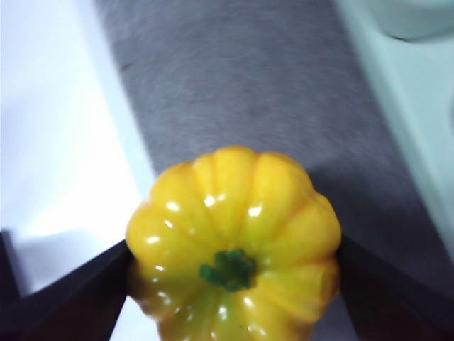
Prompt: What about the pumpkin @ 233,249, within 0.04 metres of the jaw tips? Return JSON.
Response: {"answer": true}

